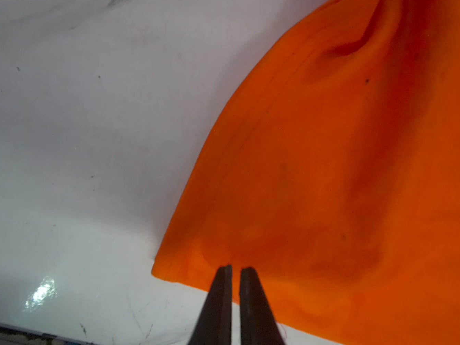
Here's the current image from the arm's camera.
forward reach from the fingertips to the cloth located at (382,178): 2.4 cm
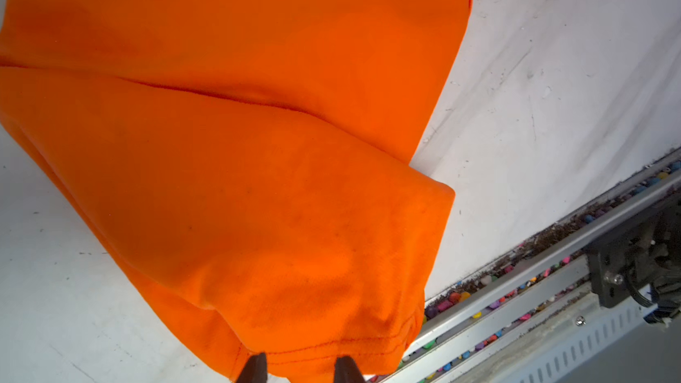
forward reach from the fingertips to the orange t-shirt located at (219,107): 10.7 cm
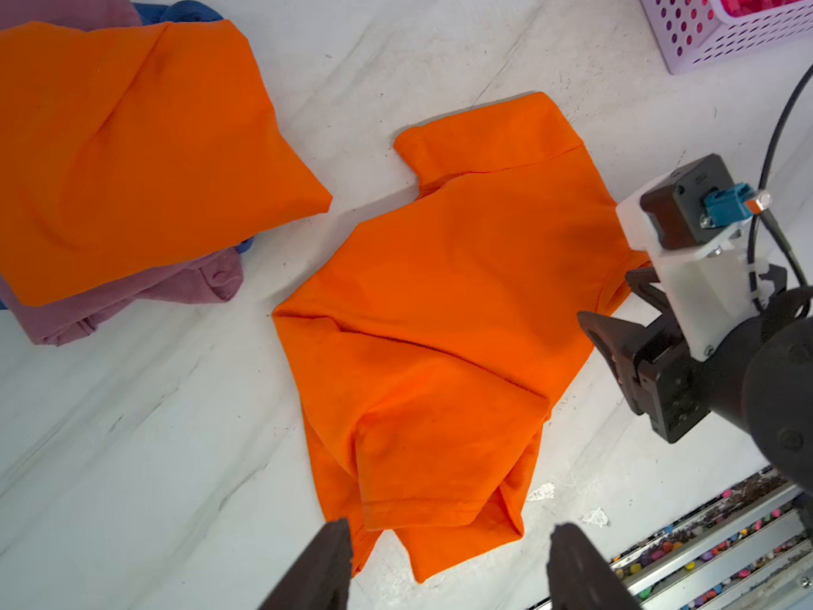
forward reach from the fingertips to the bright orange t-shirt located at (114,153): 23.0 cm
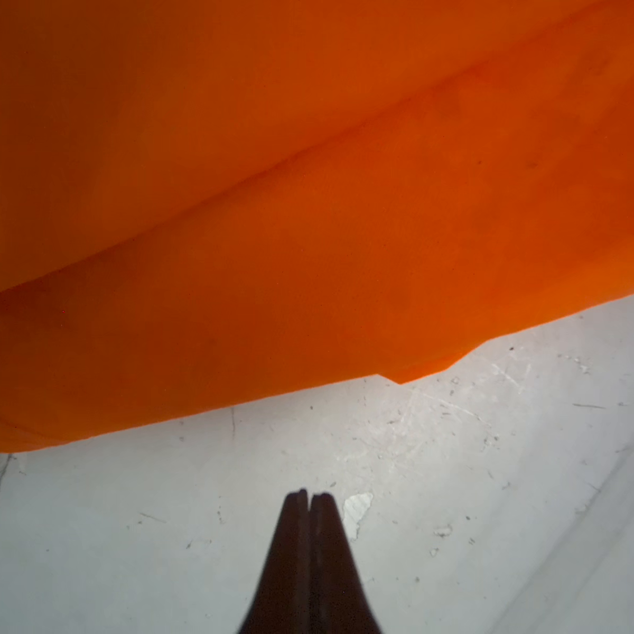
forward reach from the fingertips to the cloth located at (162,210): 5.1 cm
